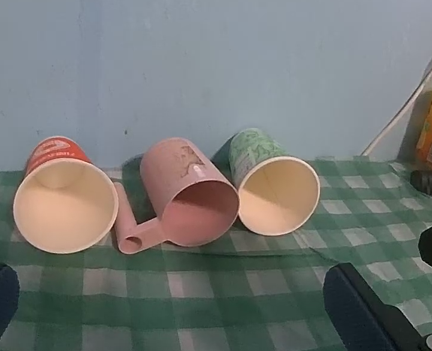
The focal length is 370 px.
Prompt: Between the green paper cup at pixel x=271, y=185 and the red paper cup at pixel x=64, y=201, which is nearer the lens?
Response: the red paper cup

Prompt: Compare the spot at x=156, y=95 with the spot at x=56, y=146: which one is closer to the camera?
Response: the spot at x=56, y=146

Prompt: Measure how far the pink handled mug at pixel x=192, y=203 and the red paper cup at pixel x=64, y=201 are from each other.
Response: 5.1 inches

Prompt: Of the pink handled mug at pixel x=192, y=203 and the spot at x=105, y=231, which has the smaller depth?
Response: the spot at x=105, y=231

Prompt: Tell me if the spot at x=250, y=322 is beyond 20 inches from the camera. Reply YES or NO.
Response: NO

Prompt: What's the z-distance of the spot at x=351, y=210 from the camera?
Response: 17.8 inches

